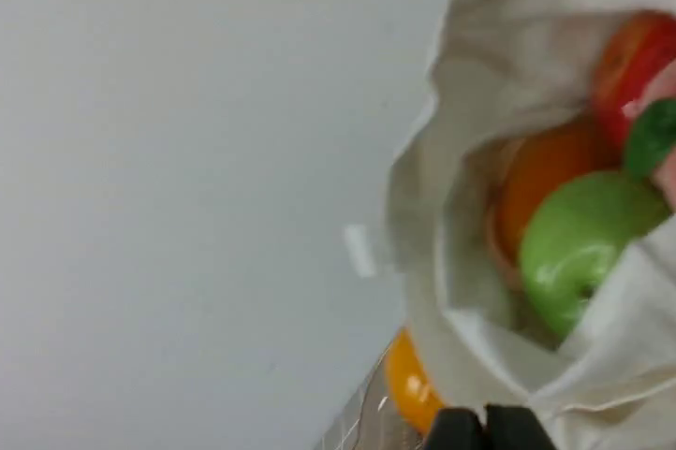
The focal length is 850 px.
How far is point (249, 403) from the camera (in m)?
0.828
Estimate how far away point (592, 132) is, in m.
0.354
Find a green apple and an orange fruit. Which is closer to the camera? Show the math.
Green apple: at (602, 210), depth ≈ 29.5 cm
Orange fruit: at (569, 150), depth ≈ 35.0 cm
Depths: 29.5 < 35.0
Answer: green apple
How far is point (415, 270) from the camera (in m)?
0.331
